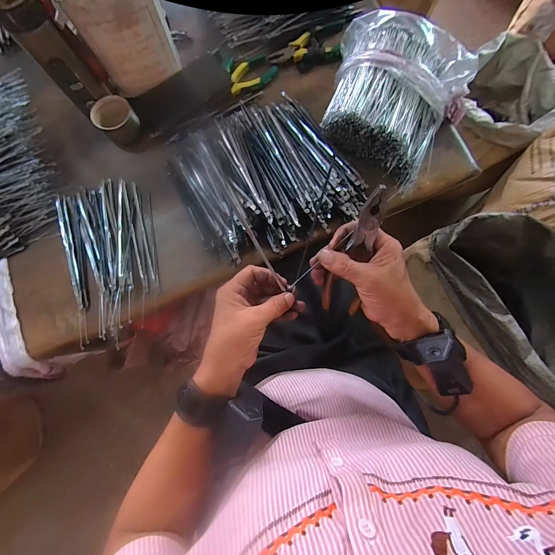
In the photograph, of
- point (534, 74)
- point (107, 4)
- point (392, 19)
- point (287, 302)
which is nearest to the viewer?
point (287, 302)

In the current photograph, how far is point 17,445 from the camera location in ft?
3.228

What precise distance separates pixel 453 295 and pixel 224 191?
1.526ft

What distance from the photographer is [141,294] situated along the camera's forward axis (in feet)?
1.492

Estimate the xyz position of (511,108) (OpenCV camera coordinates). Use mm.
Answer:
(758, -548, 914)

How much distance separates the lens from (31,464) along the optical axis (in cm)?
100.5

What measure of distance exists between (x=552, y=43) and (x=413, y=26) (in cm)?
132.9

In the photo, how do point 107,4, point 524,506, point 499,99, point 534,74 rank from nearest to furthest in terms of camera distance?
point 524,506
point 107,4
point 534,74
point 499,99

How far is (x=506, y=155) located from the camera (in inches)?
29.28

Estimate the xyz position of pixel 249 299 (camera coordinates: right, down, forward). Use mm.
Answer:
(-32, 25, 332)

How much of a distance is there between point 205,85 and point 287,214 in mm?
304

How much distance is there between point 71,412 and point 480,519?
4.228ft

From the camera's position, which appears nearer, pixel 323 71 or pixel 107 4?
pixel 107 4

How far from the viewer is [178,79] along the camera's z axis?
0.517 m

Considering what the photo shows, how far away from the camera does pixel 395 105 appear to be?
415 millimetres

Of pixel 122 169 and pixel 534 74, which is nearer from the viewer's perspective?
pixel 122 169

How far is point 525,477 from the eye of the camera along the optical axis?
0.826ft

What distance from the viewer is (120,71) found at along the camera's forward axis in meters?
0.468

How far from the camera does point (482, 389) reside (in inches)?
12.06

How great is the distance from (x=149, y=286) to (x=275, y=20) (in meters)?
0.509

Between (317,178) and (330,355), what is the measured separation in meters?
0.278

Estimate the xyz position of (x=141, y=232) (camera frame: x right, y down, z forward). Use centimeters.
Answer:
(-22.2, -7.4, 47.3)

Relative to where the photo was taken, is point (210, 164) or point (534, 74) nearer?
point (210, 164)
